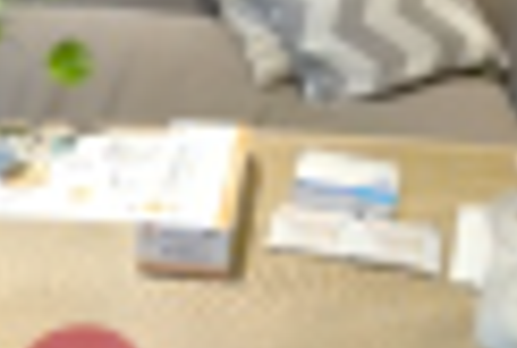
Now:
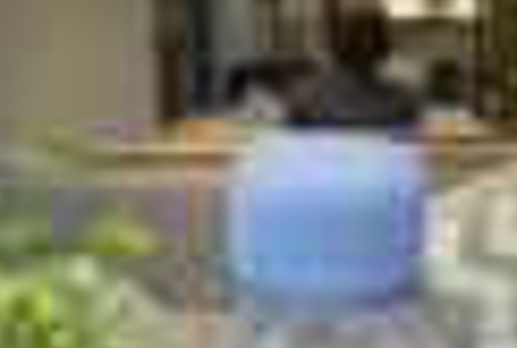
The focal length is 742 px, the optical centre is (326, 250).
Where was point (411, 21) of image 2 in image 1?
out of view
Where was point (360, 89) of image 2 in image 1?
out of view
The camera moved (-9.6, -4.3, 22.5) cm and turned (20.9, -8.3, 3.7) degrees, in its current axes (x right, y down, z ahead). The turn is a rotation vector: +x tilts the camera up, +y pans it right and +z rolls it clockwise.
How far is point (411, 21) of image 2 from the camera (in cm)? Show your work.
Same point in image 1: out of view, so can't triangulate
Estimated depth: about 501.4 cm
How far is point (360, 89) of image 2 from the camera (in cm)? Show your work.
Same point in image 1: out of view, so can't triangulate
Estimated depth: about 204.6 cm
